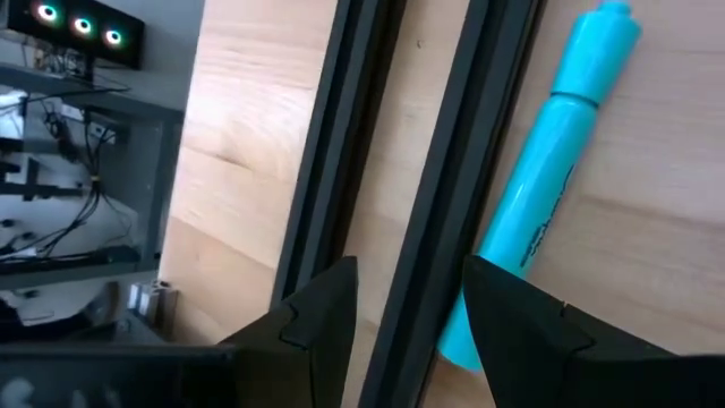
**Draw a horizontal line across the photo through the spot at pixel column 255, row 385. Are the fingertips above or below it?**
above

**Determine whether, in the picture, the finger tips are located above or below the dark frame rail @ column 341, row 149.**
below

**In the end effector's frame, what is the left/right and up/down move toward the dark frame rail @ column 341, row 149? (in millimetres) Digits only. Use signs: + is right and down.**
-20, -27

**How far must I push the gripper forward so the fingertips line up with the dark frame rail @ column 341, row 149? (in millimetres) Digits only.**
52

